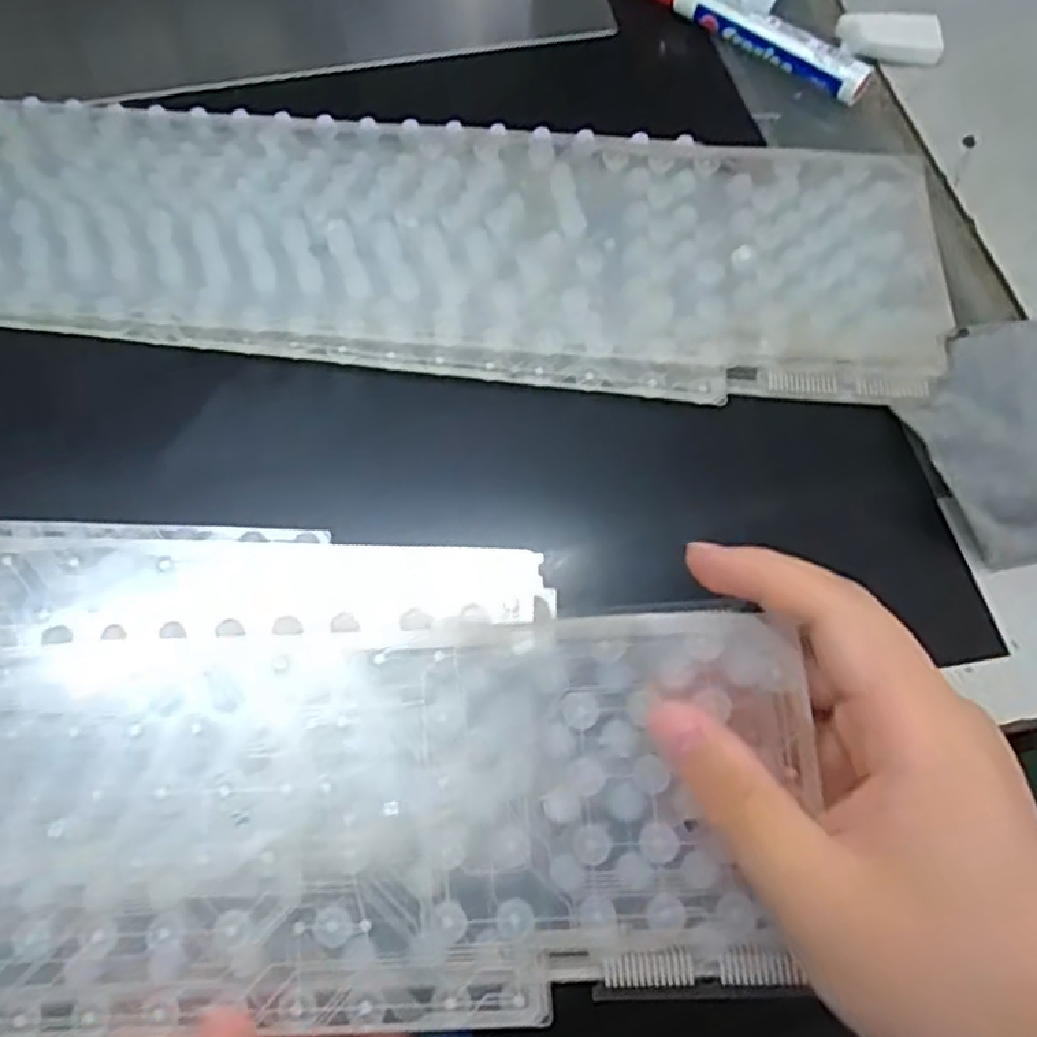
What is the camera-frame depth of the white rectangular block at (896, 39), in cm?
39.0
